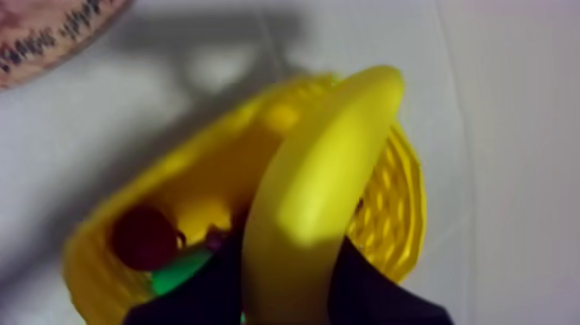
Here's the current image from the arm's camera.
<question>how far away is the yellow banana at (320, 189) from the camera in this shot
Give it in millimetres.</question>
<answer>90 mm.</answer>
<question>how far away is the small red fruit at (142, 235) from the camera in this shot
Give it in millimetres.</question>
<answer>184 mm.</answer>
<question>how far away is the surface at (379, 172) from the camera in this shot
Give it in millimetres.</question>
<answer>247 mm.</answer>
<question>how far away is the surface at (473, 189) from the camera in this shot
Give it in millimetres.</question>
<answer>395 mm.</answer>
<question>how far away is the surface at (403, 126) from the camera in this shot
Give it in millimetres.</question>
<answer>324 mm.</answer>
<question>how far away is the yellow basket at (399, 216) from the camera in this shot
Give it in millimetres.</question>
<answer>245 mm.</answer>
